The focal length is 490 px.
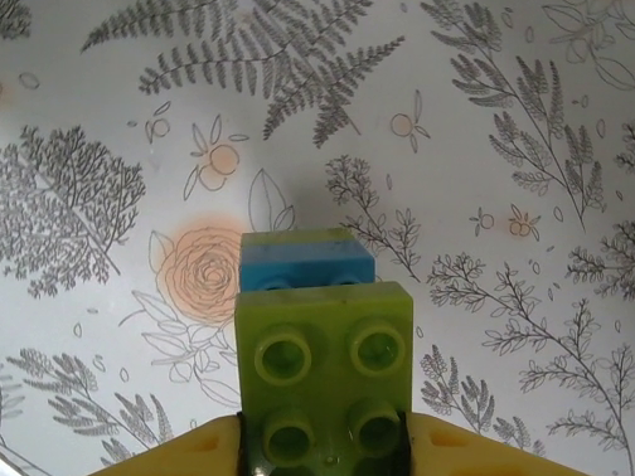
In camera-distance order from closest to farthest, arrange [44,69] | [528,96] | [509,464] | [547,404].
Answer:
1. [509,464]
2. [44,69]
3. [528,96]
4. [547,404]

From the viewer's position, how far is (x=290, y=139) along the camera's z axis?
0.18 m

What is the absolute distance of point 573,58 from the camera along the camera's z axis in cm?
18.9

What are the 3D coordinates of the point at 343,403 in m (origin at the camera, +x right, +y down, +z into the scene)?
(0.005, 0.030, 0.087)

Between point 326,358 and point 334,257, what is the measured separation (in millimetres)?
36

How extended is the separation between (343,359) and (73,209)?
134 mm

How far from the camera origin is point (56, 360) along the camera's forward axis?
18.7 centimetres

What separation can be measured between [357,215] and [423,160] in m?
0.03

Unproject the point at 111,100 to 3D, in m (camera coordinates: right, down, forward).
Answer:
(-0.072, -0.048, 0.171)

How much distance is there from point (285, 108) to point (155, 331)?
0.322ft

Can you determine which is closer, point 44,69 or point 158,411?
point 44,69

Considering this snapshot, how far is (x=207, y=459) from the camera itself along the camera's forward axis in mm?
73

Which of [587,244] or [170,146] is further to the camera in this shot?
[587,244]

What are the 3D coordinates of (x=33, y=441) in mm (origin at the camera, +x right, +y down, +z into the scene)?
(-114, 82, 192)

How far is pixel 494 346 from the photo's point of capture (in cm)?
20.9

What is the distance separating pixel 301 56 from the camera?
177 mm

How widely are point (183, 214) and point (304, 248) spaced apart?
72 millimetres

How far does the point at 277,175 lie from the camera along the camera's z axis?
0.602 feet

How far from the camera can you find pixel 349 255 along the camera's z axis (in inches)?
4.69

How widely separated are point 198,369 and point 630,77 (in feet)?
0.67

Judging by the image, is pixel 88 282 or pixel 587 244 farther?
pixel 587 244

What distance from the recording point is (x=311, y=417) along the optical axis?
0.09m

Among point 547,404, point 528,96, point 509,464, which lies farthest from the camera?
point 547,404
